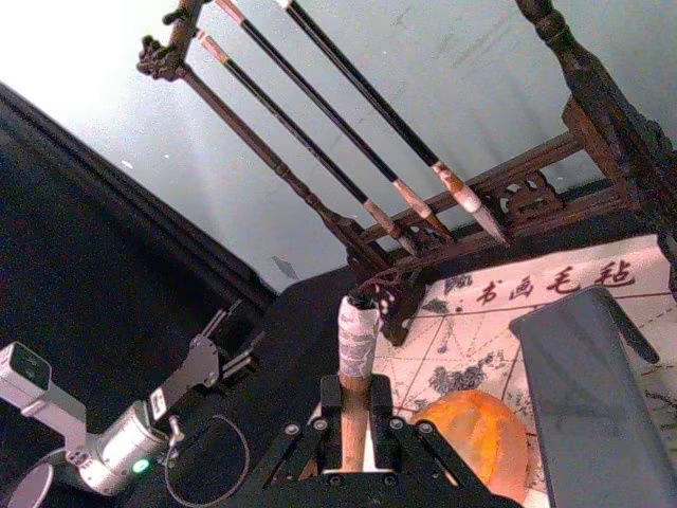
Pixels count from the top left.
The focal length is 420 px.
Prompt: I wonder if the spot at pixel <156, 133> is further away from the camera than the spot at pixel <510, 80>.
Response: Yes

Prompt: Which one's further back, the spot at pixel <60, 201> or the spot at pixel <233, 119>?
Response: The spot at pixel <60, 201>

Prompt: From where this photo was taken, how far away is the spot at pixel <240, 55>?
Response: Approx. 46.9 centimeters

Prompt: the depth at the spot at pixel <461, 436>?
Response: Approx. 25.2 centimeters

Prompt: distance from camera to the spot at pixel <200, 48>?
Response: Approx. 49.3 centimeters

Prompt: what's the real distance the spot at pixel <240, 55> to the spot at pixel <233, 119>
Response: Approx. 14.4 centimeters

